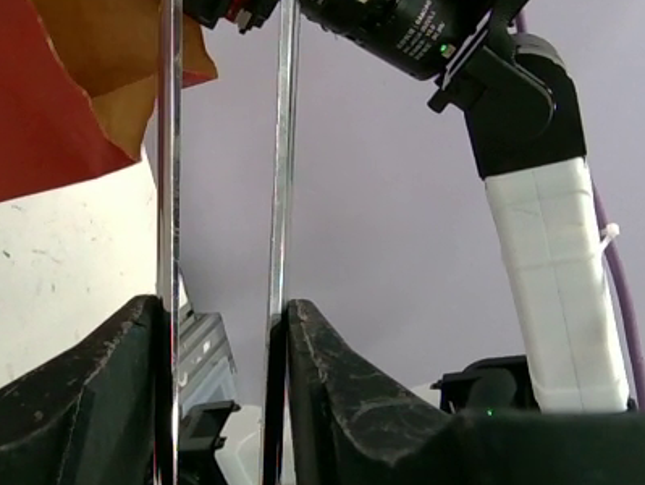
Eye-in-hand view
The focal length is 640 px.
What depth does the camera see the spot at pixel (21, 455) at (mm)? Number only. 60
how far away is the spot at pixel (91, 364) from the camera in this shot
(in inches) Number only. 3.8
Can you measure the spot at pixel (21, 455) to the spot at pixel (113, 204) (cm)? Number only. 66.4
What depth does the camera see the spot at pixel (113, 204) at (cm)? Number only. 68.8
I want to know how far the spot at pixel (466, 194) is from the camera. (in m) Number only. 0.754
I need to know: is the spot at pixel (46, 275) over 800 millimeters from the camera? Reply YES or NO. NO
